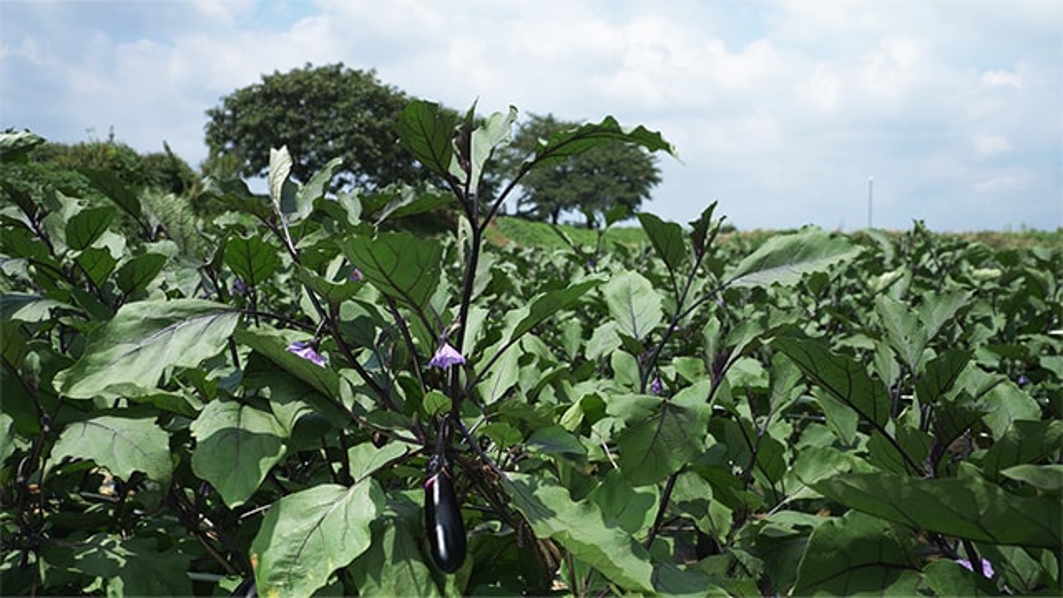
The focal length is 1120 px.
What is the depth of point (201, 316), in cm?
118.7
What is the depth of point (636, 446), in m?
1.189
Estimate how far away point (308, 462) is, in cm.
122.7
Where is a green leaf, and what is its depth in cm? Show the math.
Pixel: (952, 505)
Edge pixels: (813, 485), (1062, 525)
Apparent size = √((1062 - 813)² + (525 - 485)²) = 252 px
Physical size ≈ 26.0 cm
Depth = focal length · physical size / apparent size = 1120 · 26.0 / 252 = 115.6 cm
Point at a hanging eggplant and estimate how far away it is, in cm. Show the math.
Pixel: (444, 510)
Edge pixels: (444, 419), (449, 572)
Apparent size = √((449 - 444)² + (572 - 419)²) = 153 px
Physical size ≈ 16.0 cm
Depth = focal length · physical size / apparent size = 1120 · 16.0 / 153 = 117.1 cm
